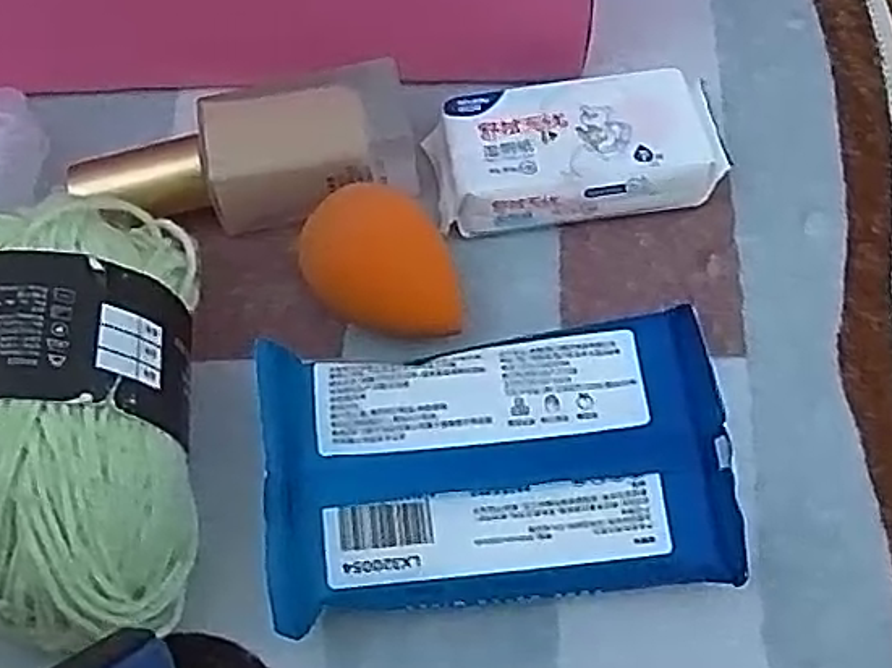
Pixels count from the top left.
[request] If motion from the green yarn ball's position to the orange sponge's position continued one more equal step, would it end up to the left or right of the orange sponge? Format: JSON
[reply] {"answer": "right"}
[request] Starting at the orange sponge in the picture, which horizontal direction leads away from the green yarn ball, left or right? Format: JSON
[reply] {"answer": "right"}
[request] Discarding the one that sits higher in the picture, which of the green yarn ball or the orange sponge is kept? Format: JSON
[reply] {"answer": "the green yarn ball"}
